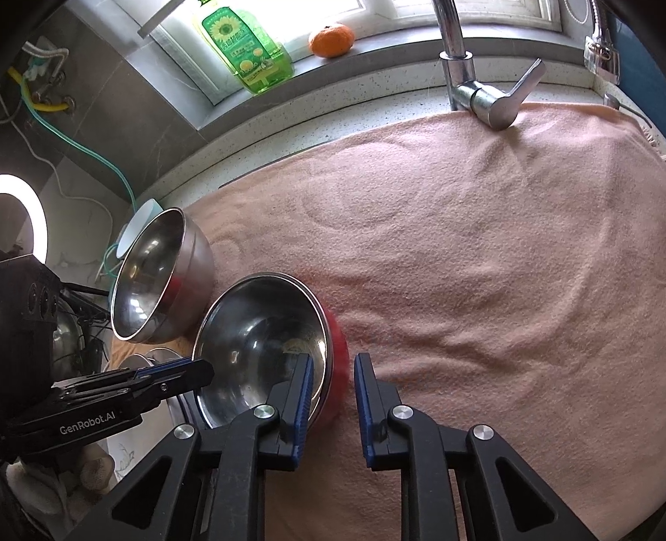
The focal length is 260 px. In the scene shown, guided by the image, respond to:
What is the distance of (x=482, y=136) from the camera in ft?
0.691

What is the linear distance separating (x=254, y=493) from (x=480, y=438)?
0.063m

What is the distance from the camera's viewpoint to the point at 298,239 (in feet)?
0.773

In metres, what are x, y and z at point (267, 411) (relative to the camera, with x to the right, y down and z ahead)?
(-0.021, 0.044, 0.074)

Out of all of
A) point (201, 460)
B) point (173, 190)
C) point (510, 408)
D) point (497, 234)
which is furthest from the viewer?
point (173, 190)

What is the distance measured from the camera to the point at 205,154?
1.530ft

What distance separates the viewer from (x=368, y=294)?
0.187 metres

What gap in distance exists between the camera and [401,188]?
0.217m

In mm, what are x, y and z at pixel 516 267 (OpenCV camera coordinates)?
(124, -5, 150)

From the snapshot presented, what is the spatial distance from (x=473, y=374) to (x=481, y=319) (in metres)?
0.035

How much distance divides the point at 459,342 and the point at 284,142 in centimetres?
39.9

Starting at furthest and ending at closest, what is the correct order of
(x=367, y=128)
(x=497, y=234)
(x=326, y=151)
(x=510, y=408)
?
(x=367, y=128) → (x=326, y=151) → (x=497, y=234) → (x=510, y=408)

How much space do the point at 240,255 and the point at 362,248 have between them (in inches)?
5.25

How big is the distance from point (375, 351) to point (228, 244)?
20.1cm

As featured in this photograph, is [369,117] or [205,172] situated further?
[205,172]

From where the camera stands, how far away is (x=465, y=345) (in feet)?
0.477

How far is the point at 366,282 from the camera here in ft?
0.623

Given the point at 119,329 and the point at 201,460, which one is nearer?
the point at 201,460

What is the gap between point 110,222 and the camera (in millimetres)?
518

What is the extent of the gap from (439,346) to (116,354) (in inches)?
17.95

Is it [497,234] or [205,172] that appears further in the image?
[205,172]

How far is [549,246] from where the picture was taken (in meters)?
0.144

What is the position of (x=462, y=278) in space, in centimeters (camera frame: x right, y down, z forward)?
(8.7, 0.4, 16.4)
